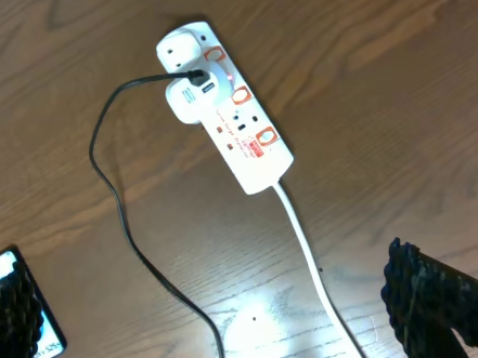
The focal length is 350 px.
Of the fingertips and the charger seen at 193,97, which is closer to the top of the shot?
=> The charger seen at 193,97
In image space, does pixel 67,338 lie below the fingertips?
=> Yep
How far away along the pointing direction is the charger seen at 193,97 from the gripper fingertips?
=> 0.286 m
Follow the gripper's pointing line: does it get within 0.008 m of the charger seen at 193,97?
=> Nope
